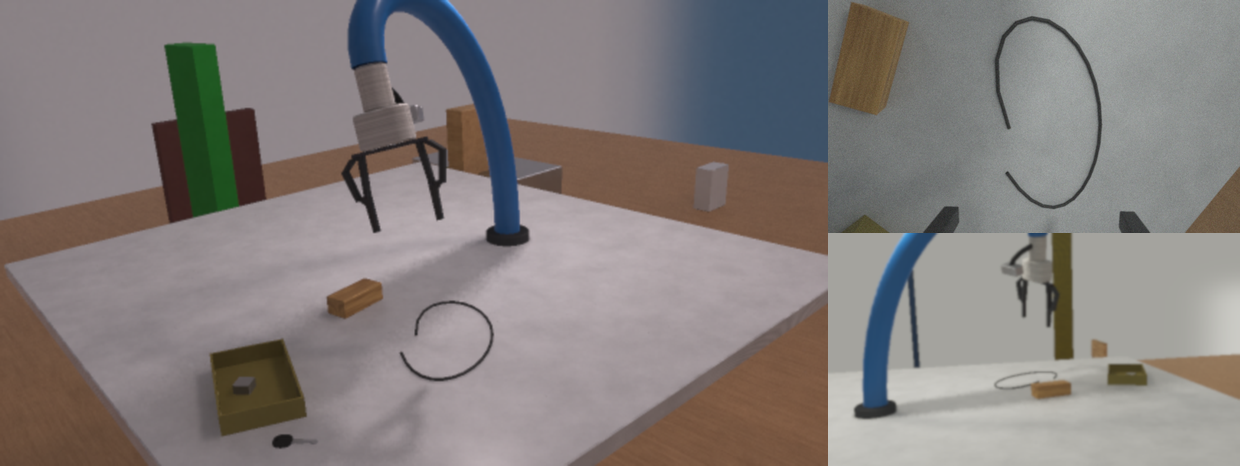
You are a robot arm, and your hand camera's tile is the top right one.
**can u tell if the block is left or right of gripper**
Left

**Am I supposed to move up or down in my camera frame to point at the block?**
Up

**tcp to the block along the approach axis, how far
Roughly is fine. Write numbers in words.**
Ninety-seven millimetres

